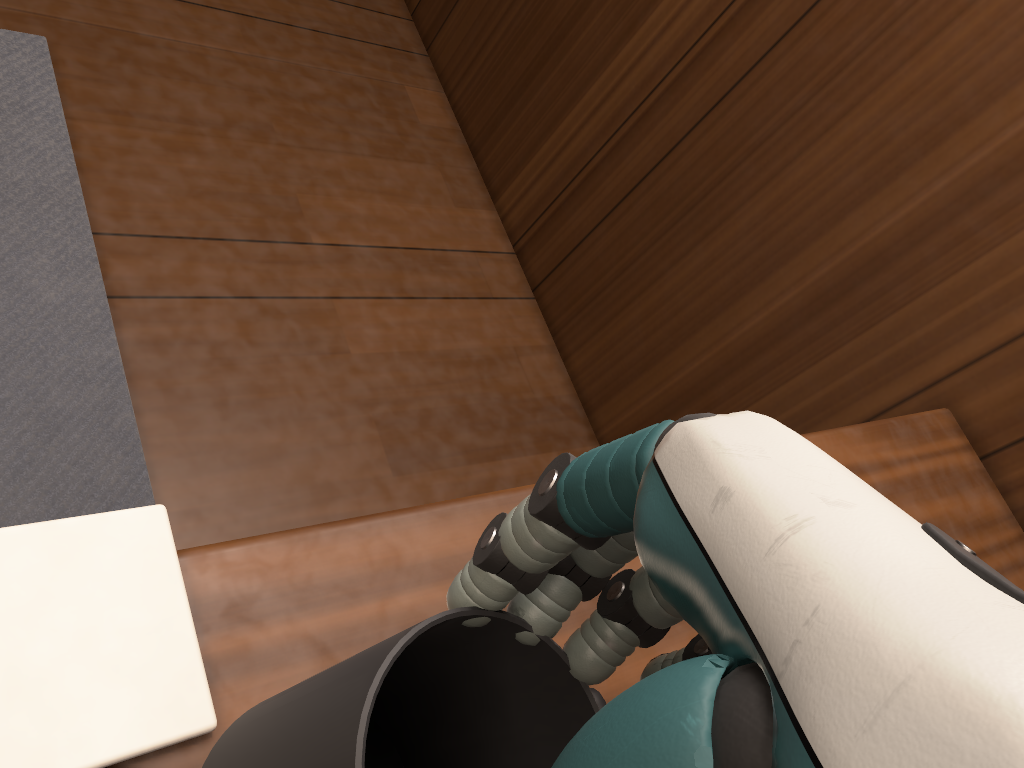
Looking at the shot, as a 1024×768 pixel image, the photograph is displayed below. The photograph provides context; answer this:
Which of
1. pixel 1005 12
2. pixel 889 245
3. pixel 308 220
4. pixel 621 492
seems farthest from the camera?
pixel 308 220

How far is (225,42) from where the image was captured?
202.3 centimetres

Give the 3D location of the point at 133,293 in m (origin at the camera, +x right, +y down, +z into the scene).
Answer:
(-0.691, -0.165, 1.553)

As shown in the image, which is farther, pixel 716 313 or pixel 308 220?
pixel 308 220

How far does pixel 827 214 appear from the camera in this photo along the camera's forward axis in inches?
61.29

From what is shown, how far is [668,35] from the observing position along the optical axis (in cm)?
180.6

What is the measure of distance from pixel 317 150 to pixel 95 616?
1638mm

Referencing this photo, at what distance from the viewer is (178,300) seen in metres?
1.598

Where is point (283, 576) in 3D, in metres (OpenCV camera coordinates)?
(-0.171, 0.144, 0.637)

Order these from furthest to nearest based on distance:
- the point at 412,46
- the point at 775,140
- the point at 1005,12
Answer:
1. the point at 412,46
2. the point at 775,140
3. the point at 1005,12

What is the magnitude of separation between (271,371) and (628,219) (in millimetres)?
855

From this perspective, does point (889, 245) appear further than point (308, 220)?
No

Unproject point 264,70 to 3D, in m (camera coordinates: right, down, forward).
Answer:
(-0.596, -0.755, 2.049)

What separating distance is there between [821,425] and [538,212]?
914 millimetres

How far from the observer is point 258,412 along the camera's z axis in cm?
157.3

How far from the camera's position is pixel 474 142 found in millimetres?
2329

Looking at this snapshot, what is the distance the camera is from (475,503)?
2.529 feet

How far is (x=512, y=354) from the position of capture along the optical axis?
2.029m

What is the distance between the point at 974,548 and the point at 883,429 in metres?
0.210

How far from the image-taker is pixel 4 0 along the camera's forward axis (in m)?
1.725

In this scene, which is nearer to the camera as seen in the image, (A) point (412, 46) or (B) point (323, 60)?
(B) point (323, 60)

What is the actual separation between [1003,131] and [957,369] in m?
0.378
